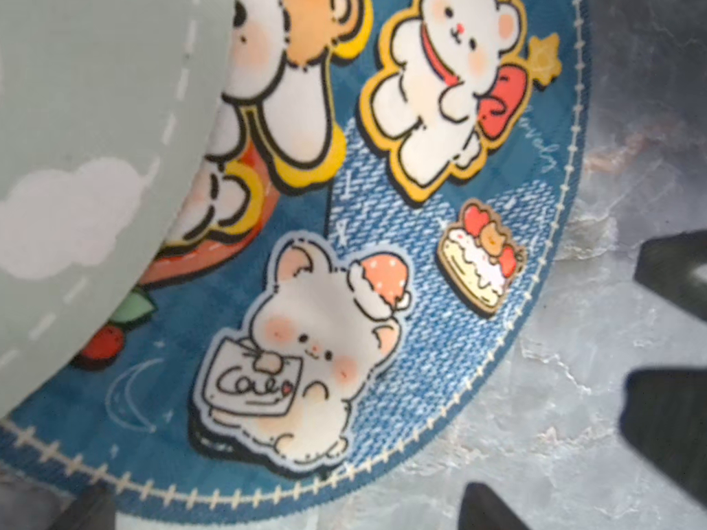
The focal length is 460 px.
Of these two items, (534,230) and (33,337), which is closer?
(33,337)

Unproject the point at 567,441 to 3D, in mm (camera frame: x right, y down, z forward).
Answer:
(76, 61, 189)

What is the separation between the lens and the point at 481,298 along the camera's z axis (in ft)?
0.47

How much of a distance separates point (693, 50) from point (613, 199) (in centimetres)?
6.0

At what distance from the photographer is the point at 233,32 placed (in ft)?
0.28

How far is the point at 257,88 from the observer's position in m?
0.09

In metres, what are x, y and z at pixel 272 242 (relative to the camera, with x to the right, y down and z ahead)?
(-0.019, -0.005, 0.101)

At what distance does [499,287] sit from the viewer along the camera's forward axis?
0.15 metres

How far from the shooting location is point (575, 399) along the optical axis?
0.19 m

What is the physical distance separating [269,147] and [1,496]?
83 millimetres

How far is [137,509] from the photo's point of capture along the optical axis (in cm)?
9.5

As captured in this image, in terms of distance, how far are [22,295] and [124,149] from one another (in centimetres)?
3.1

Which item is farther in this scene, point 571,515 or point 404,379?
point 571,515

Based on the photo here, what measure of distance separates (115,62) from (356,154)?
0.180ft

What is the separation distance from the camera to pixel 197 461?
10.1cm

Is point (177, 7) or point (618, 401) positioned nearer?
point (177, 7)

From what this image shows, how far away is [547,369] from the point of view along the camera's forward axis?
17.3 cm
